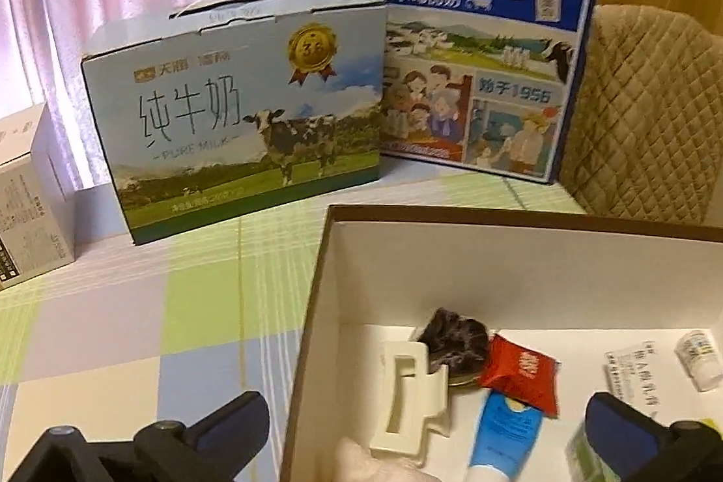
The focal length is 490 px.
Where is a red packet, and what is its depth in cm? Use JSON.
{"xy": [520, 370], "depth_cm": 32.2}
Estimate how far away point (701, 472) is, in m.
0.076
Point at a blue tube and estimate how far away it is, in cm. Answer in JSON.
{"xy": [500, 443], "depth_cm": 30.0}
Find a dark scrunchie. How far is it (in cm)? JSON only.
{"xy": [454, 342], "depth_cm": 33.8}
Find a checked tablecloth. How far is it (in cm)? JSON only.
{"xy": [116, 333], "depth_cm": 35.0}
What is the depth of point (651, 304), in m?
0.374
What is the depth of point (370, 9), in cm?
38.6
